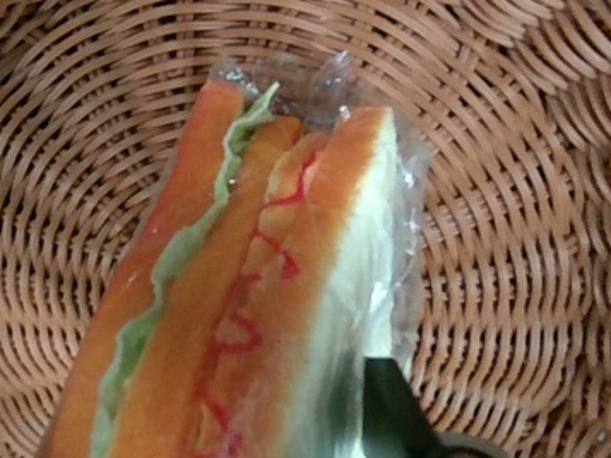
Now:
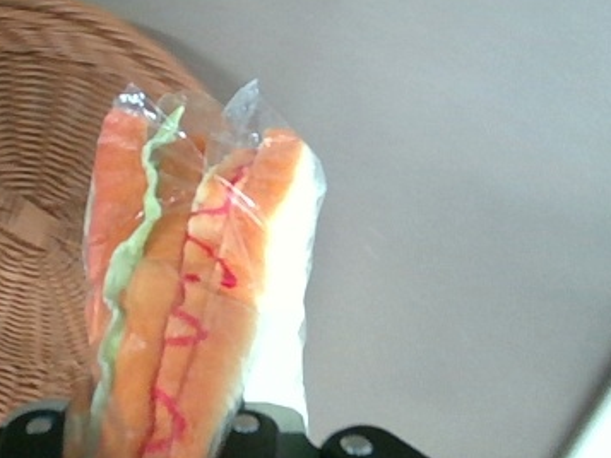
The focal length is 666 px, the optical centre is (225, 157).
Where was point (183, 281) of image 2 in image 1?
moved
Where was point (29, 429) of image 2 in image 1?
on the gripper
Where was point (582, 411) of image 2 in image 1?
out of view
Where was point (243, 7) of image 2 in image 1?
out of view
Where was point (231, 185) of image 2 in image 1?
moved
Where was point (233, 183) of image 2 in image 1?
moved
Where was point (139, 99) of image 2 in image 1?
moved
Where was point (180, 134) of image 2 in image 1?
moved
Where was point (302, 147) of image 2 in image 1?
moved
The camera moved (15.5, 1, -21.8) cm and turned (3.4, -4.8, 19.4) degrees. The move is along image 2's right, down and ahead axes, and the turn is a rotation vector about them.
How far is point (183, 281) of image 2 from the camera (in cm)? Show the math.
Same point in image 1: it moved, so can't triangulate
Depth ≈ 12.5 cm
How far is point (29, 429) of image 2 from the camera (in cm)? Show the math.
Same point in image 1: it moves with the camera, so can't triangulate
Depth ≈ 11.5 cm
